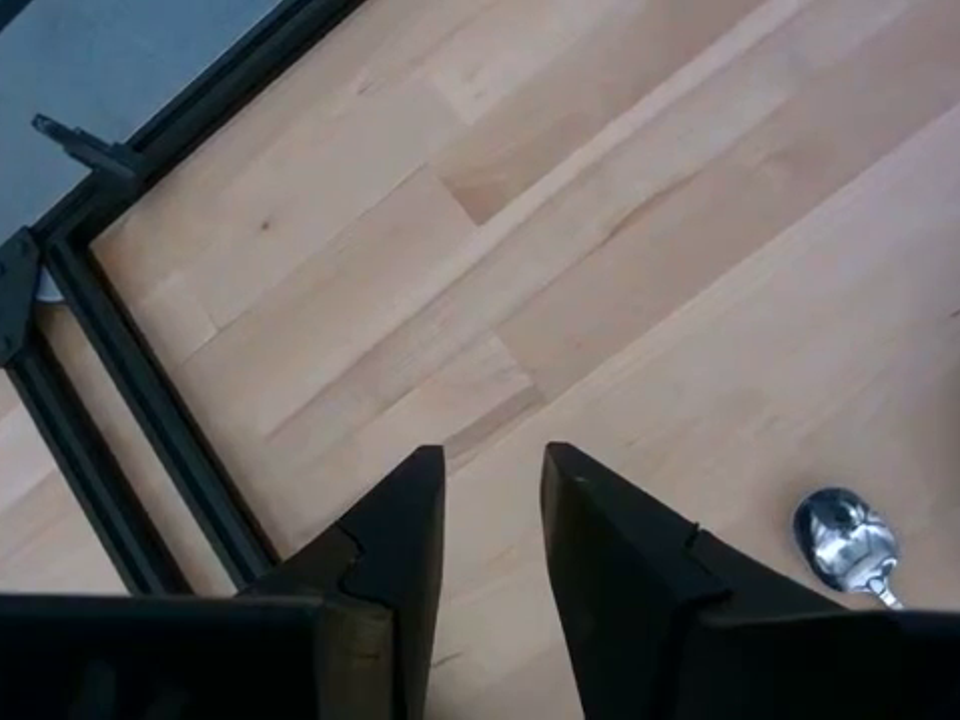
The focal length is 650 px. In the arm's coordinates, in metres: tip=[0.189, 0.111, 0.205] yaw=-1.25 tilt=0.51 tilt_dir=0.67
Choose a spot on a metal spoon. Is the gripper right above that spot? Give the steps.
Metal spoon: pixel (846, 540)
Where the gripper would land: (533, 457)
Offset right in the picture ≈ 0.134 m
Offset up in the picture ≈ -0.036 m
Picture right, in the arm's axes = (cos(yaw), sin(yaw)) = (cos(-1.25), sin(-1.25)) = (0.315, -0.949)
Picture up, in the arm's axes = (-sin(yaw), cos(yaw)) = (0.949, 0.315)
Move = offset right × picture right + offset up × picture up = 0.134 × (0.315, -0.949) + (-0.036) × (0.949, 0.315) = (0.008, -0.139) m
Goal = tip + move = (0.189, 0.111) + (0.008, -0.139) = (0.197, -0.028) m
Distance to move = √(0.008² + (-0.139)²) = 0.139 m
Lined up (within 0.02 m)? 0.139 ≥ 0.02, so no
